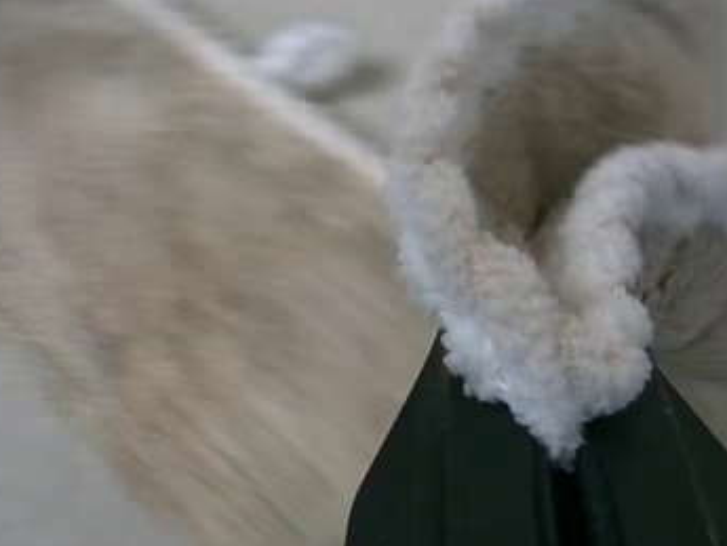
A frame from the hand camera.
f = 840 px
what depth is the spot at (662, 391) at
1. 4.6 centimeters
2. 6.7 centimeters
2
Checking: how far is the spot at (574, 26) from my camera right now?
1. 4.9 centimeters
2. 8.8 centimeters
2
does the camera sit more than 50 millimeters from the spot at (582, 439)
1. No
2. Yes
2
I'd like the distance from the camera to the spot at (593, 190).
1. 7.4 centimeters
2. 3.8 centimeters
1
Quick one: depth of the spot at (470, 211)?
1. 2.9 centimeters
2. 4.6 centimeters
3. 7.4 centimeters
3
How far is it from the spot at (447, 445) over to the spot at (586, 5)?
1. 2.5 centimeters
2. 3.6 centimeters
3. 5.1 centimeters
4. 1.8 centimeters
3
